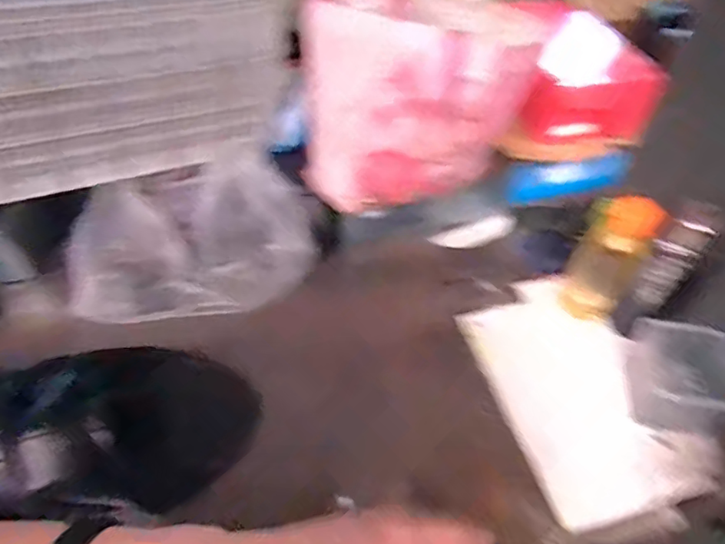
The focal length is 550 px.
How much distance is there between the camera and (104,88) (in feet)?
2.640

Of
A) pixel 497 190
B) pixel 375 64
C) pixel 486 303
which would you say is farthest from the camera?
pixel 497 190

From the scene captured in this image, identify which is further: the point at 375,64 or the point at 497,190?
the point at 497,190

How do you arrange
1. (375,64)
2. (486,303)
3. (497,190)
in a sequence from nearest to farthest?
(375,64) < (486,303) < (497,190)

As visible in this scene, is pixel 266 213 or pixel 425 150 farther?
pixel 266 213

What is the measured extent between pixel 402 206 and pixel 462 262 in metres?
0.135

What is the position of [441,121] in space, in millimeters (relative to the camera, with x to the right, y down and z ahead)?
(111, -212, 775)

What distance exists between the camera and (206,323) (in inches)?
33.39

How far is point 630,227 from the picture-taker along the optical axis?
28.14 inches

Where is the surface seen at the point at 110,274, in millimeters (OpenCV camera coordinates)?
(-392, 4, 863)

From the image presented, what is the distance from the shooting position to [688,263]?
0.713m

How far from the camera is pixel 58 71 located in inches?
29.68

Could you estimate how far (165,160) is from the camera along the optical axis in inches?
36.89

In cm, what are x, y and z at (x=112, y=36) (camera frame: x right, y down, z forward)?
(-34.5, -32.5, 76.6)

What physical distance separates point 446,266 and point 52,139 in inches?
24.57

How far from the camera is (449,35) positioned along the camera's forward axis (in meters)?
0.694

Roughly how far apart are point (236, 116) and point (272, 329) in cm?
36.8

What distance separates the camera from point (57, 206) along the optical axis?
2.860 ft

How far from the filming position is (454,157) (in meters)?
0.835

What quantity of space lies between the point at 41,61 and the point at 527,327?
2.514 feet

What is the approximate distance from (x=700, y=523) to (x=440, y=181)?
58.6cm

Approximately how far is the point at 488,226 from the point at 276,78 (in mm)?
440

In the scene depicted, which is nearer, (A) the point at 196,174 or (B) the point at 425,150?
(B) the point at 425,150
